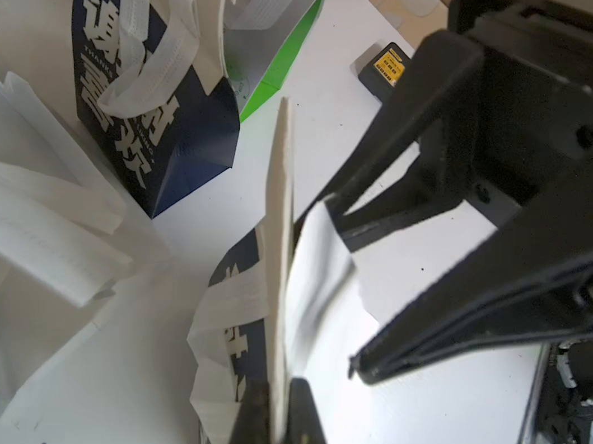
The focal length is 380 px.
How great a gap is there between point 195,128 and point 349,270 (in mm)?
150

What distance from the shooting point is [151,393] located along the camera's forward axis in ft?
0.986

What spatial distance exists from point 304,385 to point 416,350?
35 mm

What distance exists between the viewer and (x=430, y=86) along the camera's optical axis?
0.119 metres

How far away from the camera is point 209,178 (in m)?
0.360

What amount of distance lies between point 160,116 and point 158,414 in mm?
214

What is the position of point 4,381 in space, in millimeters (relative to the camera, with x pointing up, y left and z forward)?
(-71, 140, 180)

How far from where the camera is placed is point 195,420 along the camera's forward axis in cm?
31.0

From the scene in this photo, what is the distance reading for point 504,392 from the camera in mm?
461

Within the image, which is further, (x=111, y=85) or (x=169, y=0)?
(x=111, y=85)

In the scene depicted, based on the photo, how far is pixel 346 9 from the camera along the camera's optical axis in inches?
22.25

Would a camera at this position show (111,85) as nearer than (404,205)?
No

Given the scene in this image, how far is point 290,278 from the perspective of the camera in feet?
0.312

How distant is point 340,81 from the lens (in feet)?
1.663

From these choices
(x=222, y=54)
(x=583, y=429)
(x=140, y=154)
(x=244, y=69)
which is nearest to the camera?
(x=222, y=54)

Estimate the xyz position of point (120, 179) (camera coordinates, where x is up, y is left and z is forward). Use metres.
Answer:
(0.036, 0.159, 0.328)

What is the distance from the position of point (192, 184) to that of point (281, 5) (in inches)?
6.42
